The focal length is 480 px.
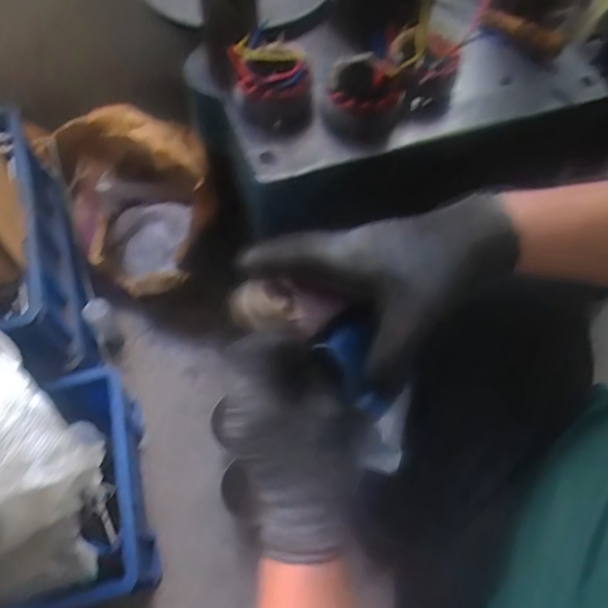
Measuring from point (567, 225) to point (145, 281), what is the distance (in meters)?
0.64

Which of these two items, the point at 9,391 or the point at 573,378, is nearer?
the point at 9,391

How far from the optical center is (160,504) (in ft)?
2.41

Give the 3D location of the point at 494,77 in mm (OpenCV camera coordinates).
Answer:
(231, -275, 587)

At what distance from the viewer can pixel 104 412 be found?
70.0cm

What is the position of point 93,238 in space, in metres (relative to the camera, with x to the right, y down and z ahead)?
(-0.357, -0.112, 0.821)

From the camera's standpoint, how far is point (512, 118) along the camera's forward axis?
1.872 ft

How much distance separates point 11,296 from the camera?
613 millimetres

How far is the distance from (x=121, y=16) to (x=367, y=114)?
0.56m

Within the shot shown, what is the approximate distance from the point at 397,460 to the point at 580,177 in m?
0.69

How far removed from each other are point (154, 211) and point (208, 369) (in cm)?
28.7

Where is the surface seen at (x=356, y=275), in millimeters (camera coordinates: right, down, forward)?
(37, -20, 340)

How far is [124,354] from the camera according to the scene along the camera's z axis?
0.84 m

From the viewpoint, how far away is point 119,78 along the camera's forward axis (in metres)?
0.92

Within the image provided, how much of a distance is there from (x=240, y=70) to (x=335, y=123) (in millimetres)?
113

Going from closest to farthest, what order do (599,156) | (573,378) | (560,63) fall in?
(573,378) → (560,63) → (599,156)

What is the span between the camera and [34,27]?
87.2 centimetres

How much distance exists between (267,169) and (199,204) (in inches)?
8.42

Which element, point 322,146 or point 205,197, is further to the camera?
point 205,197

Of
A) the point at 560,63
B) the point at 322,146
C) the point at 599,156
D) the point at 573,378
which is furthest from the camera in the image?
the point at 599,156

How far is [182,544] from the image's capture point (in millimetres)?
719

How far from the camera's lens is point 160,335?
866 mm

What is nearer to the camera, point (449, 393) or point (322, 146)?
point (449, 393)
